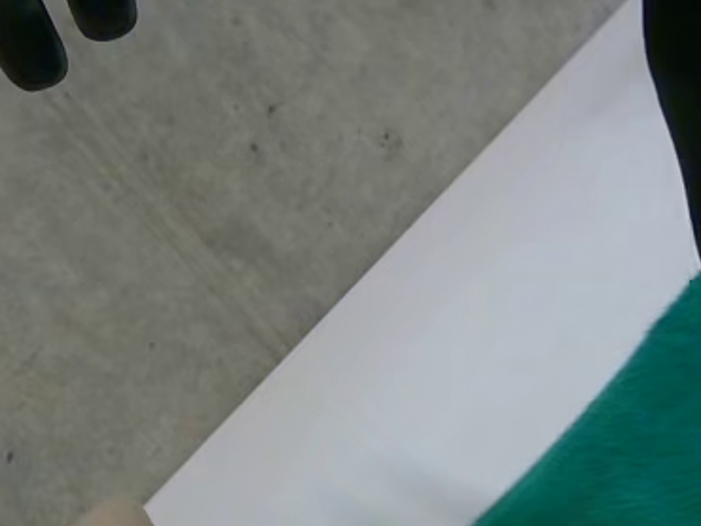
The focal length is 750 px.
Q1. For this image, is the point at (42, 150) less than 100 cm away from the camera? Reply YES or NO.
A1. YES

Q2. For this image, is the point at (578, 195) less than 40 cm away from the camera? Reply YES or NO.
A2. NO

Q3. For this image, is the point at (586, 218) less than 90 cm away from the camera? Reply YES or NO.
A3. YES

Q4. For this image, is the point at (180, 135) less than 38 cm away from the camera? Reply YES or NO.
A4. NO

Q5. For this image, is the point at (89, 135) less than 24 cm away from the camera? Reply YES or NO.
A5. NO

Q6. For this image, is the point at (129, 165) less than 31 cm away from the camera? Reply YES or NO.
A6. NO

